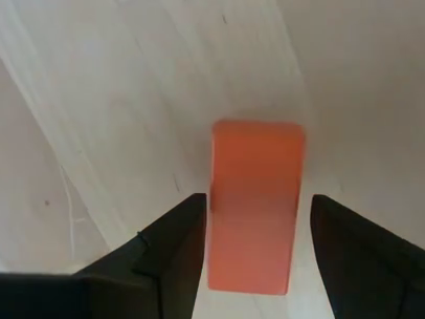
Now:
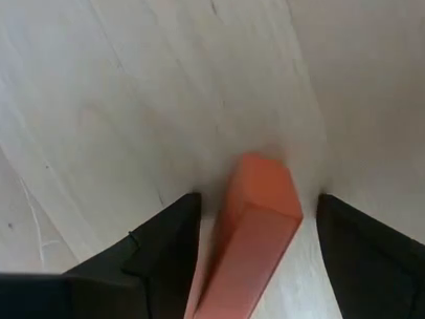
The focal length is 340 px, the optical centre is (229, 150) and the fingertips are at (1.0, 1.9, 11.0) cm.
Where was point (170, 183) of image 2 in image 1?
[183, 166]
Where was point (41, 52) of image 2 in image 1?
[84, 57]
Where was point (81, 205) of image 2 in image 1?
[107, 186]
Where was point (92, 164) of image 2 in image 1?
[119, 151]
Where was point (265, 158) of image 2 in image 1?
[264, 143]
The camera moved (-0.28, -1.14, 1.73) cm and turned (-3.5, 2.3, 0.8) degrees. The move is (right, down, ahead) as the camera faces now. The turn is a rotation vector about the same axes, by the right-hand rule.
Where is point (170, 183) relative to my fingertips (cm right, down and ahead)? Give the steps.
Same point in image 1: (183, 166)
Lens distortion: small
Corrected for the turn = (183, 166) rotated by (3.5, -2.3, -0.8) degrees = (169, 146)
Parallax in y = 146 - 183 = -37 px
Pixels from centre = 146 - 150 = -4 px
Depth = (focal length * move down - pixels from centre * move ahead) / parallax = (340 * (-1.14) - (-4) * 1.73) / (-37) = (-387.6 - (-6.92)) / (-37) = -380.68 / (-37) = 10.3 cm
Right of the camera = (x - centre x) * depth / focal length = (170 - 229) * 10.3 / 340 = -1.8 cm
Down from the camera = (y - centre y) * depth / focal length = (183 - 150) * 10.3 / 340 = 1.0 cm
From the fingertips = (right, down, depth) - fingertips = (-1.8, 1.0, 10.3) - (1.0, 1.9, 11.0) = (-2.8, -0.9, -0.7) cm
Would the fingertips close on that exact spot? maybe
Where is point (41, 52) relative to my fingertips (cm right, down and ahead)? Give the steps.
Same point in image 1: (84, 57)
Lens distortion: small
Corrected for the turn = (84, 57) rotated by (3.5, -2.3, -0.8) degrees = (63, 35)
Parallax in x = 63 - 41 = 22 px
Pixels from centre = 63 - 229 = -166 px
Depth = (focal length * move right - pixels from centre * move ahead) / parallax = (340 * (-0.28) - (-166) * 1.73) / 22 = (-95.2 - (-287.18)) / 22 = 191.98 / 22 = 8.7 cm
Right of the camera = (x - centre x) * depth / focal length = (41 - 229) * 8.7 / 340 = -4.8 cm
Down from the camera = (y - centre y) * depth / focal length = (52 - 150) * 8.7 / 340 = -2.5 cm
From the fingertips = (right, down, depth) - fingertips = (-4.8, -2.5, 8.7) - (1.0, 1.9, 11.0) = (-5.8, -4.4, -2.3) cm
Would the fingertips close on that exact spot? no
